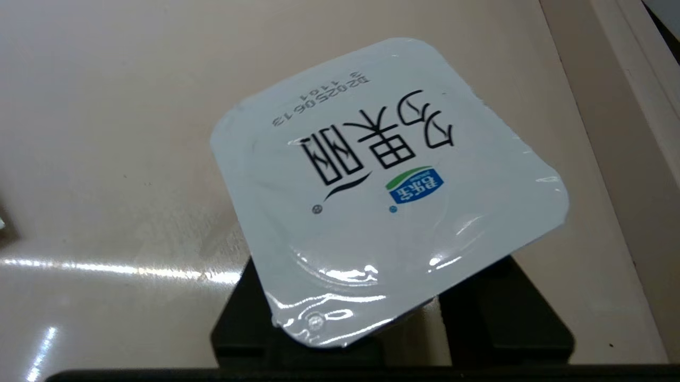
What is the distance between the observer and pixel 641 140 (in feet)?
0.45

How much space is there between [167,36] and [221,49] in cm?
2.7

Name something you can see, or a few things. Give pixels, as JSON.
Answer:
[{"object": "cup", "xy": [382, 186]}]

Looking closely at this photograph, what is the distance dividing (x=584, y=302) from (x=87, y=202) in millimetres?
179

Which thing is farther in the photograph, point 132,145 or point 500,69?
point 500,69

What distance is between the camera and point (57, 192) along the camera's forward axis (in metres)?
0.12

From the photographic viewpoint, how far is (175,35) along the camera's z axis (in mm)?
165

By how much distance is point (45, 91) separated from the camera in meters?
0.14

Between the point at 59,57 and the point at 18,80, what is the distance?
18mm

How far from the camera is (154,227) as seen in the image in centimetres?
12.0

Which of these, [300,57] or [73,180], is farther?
[300,57]

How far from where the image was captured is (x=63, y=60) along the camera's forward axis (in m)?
0.15

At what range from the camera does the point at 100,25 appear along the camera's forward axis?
164 mm

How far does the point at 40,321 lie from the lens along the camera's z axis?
0.340ft

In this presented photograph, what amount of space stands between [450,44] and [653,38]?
88 mm

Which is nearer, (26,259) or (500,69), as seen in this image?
(26,259)

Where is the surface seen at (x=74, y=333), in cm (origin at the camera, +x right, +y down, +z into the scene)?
(-7.9, 4.1, 10.3)

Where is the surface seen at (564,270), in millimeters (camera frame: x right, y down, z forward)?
(83, 28, 127)
